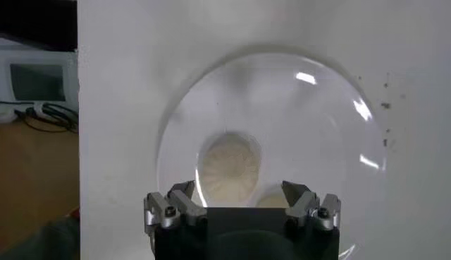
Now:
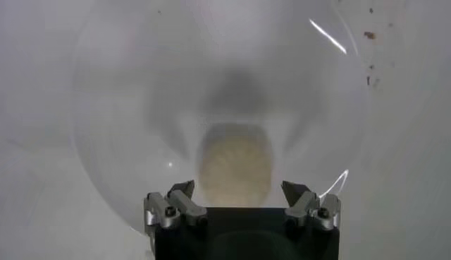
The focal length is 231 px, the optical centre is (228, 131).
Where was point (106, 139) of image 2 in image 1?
hidden
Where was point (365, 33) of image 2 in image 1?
[382, 104]
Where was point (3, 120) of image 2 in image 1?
[105, 184]
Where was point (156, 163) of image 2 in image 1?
hidden
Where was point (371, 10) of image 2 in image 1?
[385, 85]
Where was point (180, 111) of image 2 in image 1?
[235, 174]
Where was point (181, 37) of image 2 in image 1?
[236, 117]
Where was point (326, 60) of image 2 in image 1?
[350, 131]
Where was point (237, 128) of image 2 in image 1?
[279, 185]
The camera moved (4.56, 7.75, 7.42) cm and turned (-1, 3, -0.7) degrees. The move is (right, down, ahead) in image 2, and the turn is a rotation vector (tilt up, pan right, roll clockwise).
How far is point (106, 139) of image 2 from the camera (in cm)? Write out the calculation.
Same point in image 1: hidden, so can't triangulate
Estimated depth ≈ 24.3 cm
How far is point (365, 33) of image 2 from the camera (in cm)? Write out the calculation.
Same point in image 1: (382, 104)
Lens distortion: small
Corrected for the turn = (382, 104) rotated by (1, -3, 0.7) degrees = (366, 103)
Parallax in y = 103 - 33 = 70 px
Pixels from centre = 103 - 131 = -28 px
Depth = (focal length * move down - pixels from centre * move ahead) / parallax = (231 * 7.75 - (-28) * 7.42) / 70 = (1790.25 - (-207.76)) / 70 = 1998.01 / 70 = 28.5 cm
